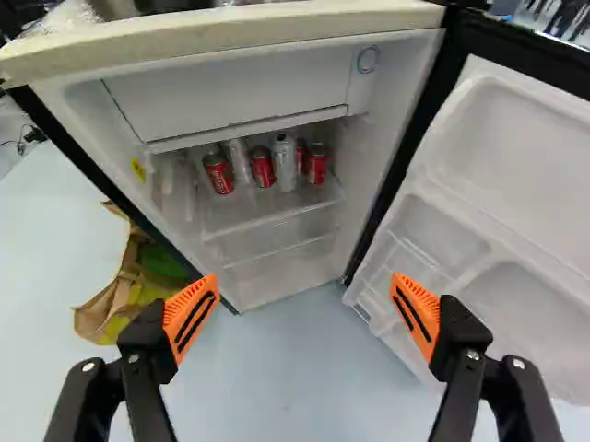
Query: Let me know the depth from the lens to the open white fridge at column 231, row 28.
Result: ~0.182 m
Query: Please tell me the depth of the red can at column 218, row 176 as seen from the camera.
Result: ~0.551 m
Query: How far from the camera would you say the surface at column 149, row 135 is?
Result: ~0.310 m
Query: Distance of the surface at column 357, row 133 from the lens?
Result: ~0.476 m
